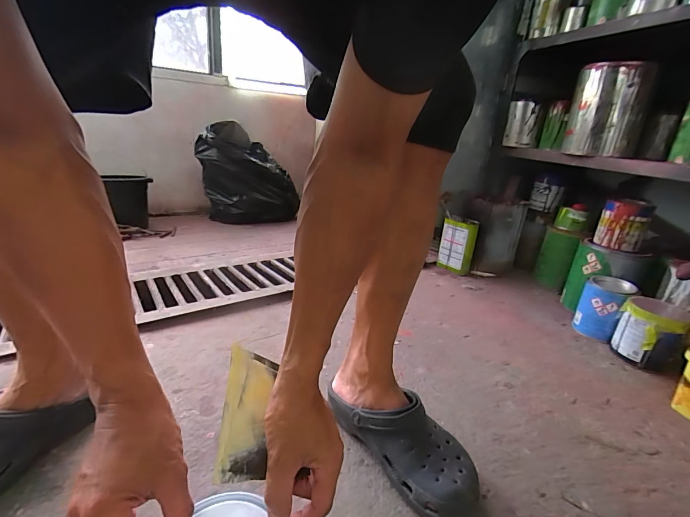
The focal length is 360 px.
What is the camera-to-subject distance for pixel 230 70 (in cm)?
207.5

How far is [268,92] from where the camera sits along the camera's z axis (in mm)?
2225

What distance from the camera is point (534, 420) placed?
617 mm

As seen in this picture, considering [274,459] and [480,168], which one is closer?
[274,459]

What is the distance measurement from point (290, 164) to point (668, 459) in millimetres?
2235

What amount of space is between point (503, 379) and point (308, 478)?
0.496 meters

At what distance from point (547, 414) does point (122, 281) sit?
2.245 ft

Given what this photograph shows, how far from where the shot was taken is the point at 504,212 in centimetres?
120.6

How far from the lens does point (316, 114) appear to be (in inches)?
23.28

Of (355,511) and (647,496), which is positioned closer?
(355,511)

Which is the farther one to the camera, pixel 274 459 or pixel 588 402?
pixel 588 402

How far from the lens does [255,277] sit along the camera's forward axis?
106.8cm

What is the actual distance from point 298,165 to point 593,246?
182.2 cm

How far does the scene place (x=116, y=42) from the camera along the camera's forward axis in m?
0.445

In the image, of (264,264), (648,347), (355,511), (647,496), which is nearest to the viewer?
(355,511)

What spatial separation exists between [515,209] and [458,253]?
0.802 ft

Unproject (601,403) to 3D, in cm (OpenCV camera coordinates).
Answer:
(47.8, 27.0, 66.8)

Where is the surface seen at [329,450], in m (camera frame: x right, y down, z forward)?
(-0.015, 0.184, 0.343)

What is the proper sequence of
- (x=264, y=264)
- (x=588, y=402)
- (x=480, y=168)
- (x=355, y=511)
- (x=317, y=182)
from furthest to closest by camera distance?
1. (x=480, y=168)
2. (x=264, y=264)
3. (x=588, y=402)
4. (x=355, y=511)
5. (x=317, y=182)

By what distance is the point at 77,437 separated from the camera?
1.677ft

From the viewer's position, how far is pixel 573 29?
1.081 m

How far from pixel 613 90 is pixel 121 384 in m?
1.216

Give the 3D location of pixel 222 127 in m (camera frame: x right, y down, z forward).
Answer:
(-0.579, -0.623, 1.697)
